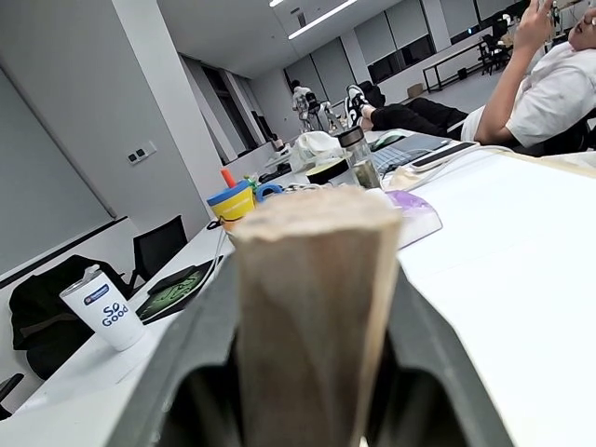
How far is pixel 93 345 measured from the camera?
72.6 centimetres

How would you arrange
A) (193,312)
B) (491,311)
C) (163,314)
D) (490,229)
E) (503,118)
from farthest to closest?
(503,118) > (163,314) > (490,229) > (491,311) > (193,312)

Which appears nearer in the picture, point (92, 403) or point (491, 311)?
point (491, 311)

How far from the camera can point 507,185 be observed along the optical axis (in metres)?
0.499

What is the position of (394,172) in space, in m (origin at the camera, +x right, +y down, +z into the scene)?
(0.261, -0.182, 0.814)

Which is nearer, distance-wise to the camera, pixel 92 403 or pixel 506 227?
pixel 506 227

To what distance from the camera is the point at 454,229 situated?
0.451m

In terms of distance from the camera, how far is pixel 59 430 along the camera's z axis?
1.487 feet

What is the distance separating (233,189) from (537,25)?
3.016 ft

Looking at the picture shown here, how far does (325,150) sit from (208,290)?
1.514 meters

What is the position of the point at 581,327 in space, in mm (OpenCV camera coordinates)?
(234, 77, 235)

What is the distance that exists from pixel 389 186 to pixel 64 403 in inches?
32.83

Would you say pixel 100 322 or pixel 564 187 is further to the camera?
pixel 100 322

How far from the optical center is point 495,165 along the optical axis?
588 millimetres

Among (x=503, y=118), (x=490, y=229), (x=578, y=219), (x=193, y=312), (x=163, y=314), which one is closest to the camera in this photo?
(x=193, y=312)

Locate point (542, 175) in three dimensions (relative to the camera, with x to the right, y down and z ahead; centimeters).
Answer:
(39.9, -10.1, 47.2)

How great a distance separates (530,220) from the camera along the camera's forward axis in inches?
15.32

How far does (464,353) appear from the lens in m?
0.058

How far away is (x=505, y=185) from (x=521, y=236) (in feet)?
0.574

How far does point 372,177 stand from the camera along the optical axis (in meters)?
0.728

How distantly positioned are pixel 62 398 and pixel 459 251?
30.23 inches

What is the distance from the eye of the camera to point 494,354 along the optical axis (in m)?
0.251

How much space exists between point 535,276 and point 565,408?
0.493ft
